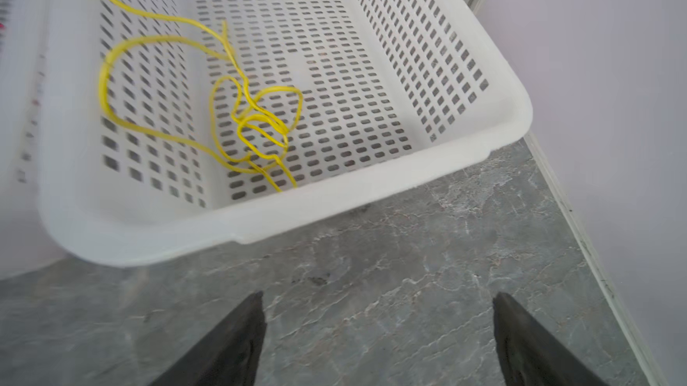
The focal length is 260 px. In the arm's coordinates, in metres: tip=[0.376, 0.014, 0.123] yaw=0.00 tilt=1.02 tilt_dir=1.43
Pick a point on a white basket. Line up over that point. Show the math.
White basket: at (352, 24)
Spot straight below the gripper: (340, 318)
Gap right in the picture ≈ -0.006 m, ignoring height (the point only appears right of the landing spot because of the viewpoint)
Gap up in the picture ≈ 0.305 m
Picture right, in the arm's axes = (cos(yaw), sin(yaw)) = (cos(0.00), sin(0.00)) = (1.000, 0.000)
Picture up, in the arm's axes = (-sin(yaw), cos(yaw)) = (0.000, 1.000)
Move = gap right · picture right + gap up · picture up = -0.006 · (1.000, 0.000) + 0.305 · (0.000, 1.000) = (-0.006, 0.305) m
New position = tip + move = (0.376, 0.014) + (-0.006, 0.305) = (0.370, 0.319) m
Length of the move = √((-0.006)² + 0.305²) = 0.305 m
Already lined up (within 0.02 m)? 0.305 ≥ 0.02, so no
